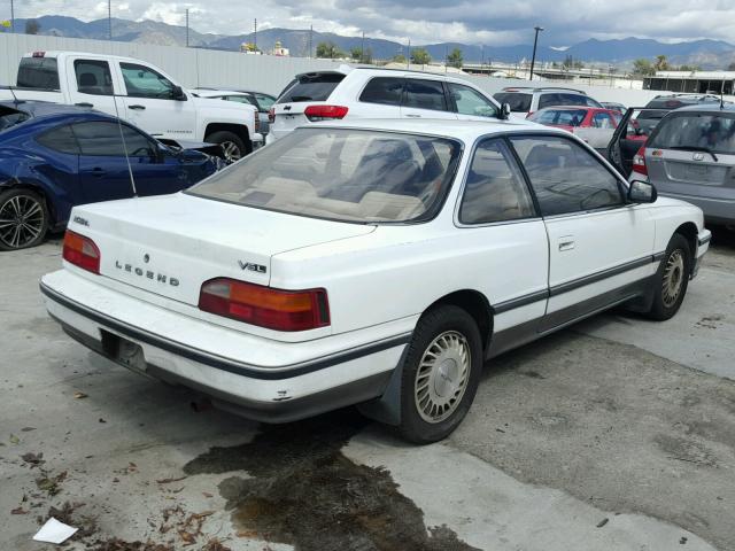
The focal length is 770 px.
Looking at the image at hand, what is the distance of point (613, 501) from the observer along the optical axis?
3375 millimetres

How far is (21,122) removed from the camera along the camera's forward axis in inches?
311

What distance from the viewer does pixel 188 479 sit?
340cm

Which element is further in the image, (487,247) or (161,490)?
(487,247)

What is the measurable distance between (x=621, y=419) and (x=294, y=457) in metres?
1.85

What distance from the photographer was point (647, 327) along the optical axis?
5949mm

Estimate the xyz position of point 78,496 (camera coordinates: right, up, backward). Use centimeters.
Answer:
(-121, -92, -321)

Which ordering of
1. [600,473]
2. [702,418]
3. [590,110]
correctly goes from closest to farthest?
[600,473], [702,418], [590,110]

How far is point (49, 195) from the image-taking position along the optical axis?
763 centimetres

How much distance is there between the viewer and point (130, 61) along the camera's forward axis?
11.4m

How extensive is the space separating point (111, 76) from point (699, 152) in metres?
7.99

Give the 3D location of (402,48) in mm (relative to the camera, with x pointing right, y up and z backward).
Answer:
(1889, 12233, -41438)

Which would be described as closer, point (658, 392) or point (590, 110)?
point (658, 392)

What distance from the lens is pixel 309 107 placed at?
32.1ft

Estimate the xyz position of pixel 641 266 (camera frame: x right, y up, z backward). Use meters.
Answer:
(1.95, 0.06, -5.46)

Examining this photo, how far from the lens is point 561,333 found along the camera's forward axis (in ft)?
18.6

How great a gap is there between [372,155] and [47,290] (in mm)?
1840

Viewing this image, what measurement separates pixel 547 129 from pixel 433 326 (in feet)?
6.12

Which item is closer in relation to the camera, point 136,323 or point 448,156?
point 136,323

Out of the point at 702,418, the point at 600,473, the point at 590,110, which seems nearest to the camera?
the point at 600,473

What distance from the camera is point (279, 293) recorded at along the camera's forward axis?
3.04 meters

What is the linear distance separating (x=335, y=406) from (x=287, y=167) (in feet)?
5.20

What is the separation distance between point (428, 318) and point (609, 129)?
13.3m
